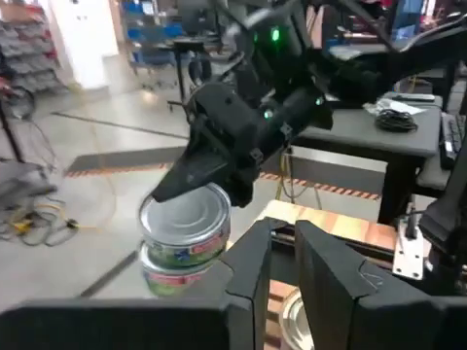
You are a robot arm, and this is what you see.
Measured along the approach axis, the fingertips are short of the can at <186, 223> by 15.4cm.
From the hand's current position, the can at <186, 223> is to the left.
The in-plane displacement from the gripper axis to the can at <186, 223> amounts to 7.2cm to the left and 7.8cm down.
